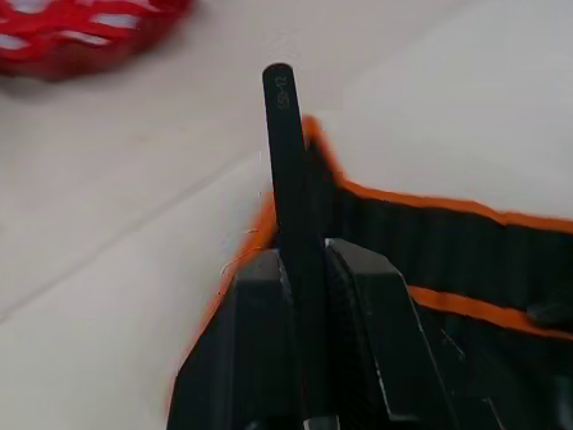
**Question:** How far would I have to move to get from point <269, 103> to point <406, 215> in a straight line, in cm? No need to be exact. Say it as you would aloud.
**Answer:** Eighteen centimetres.

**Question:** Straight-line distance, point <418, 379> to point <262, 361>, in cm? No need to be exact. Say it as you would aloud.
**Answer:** Two centimetres.

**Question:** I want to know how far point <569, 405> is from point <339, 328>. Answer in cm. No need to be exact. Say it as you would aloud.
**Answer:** Nineteen centimetres.

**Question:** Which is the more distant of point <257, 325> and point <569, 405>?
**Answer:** Point <569, 405>.

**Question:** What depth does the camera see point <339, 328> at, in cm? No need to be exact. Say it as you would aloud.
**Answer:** Eight centimetres.

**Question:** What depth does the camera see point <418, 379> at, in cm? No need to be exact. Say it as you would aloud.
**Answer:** Six centimetres.

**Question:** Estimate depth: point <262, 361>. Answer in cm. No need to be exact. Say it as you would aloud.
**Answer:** Six centimetres.

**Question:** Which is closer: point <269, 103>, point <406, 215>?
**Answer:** Point <269, 103>.

